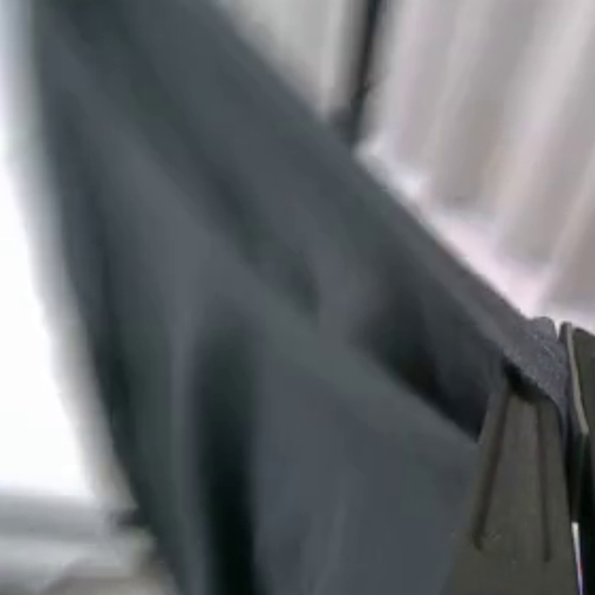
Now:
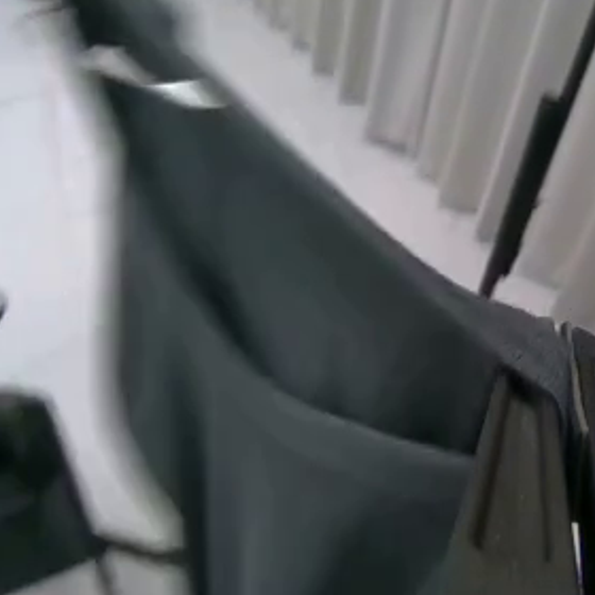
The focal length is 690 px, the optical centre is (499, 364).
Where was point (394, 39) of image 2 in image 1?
out of view
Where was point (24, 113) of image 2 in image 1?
out of view
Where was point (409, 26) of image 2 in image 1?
out of view
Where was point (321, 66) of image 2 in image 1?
out of view
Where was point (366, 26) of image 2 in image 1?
out of view
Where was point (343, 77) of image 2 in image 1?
out of view
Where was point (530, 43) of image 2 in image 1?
out of view
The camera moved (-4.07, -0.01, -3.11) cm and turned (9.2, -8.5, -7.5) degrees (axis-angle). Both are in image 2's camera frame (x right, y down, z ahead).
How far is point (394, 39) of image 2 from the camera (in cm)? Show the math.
Match in image 1: out of view, so can't triangulate
Depth by eye ≈ 204.6 cm
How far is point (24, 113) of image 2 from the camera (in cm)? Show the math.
Match in image 1: out of view, so can't triangulate
Depth by eye ≈ 175.9 cm
